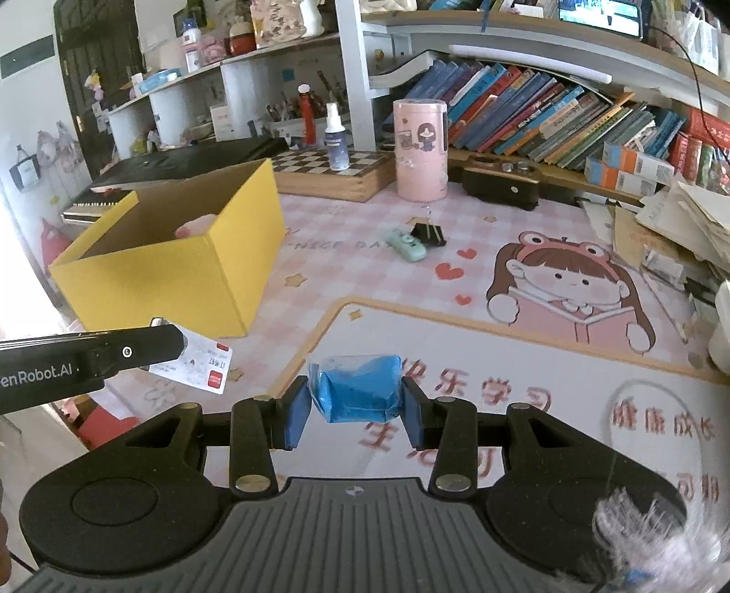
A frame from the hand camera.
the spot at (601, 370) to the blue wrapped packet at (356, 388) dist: 25.6 cm
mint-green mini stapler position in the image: (408, 247)
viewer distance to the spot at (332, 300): 36.1 cm
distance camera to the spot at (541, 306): 31.9 cm
